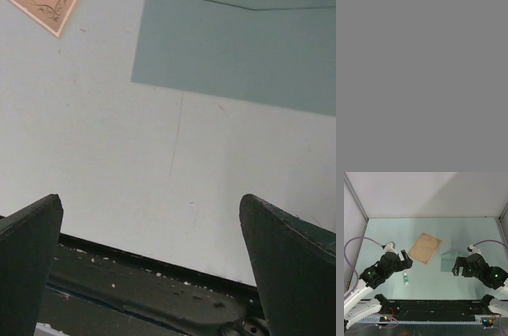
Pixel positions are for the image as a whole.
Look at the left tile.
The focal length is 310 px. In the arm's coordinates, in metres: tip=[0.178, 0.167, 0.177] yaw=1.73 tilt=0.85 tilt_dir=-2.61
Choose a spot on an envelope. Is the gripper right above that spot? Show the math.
Envelope: at (266, 45)
Where the gripper would land: (215, 166)
Offset right in the image ≈ 0.044 m
Offset up in the image ≈ 0.112 m
Image right, in the arm's axes = (cos(yaw), sin(yaw)) = (cos(1.73), sin(1.73)) = (-0.159, 0.987)
Image up, in the arm's axes = (-sin(yaw), cos(yaw)) = (-0.987, -0.159)
Move = offset right × image right + offset up × image up = 0.044 × (-0.159, 0.987) + 0.112 × (-0.987, -0.159) = (-0.118, 0.026) m
Target = tip + move = (0.178, 0.167) + (-0.118, 0.026) = (0.060, 0.193) m
Length of the move = √((-0.118)² + 0.026²) = 0.121 m
Lined up (within 0.02 m)? 0.121 ≥ 0.02, so no
